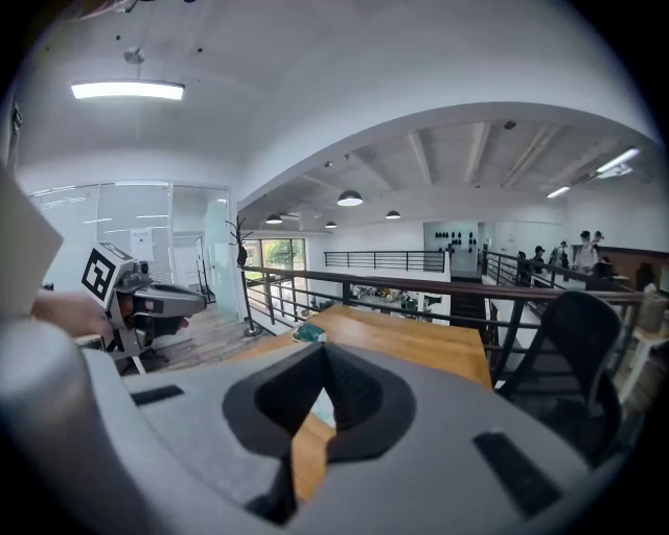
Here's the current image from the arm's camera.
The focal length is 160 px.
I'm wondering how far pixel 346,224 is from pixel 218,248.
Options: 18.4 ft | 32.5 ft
18.4 ft
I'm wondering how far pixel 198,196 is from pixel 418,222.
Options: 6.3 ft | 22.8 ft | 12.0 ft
22.8 ft
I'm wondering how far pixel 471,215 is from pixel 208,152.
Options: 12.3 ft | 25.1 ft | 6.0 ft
25.1 ft
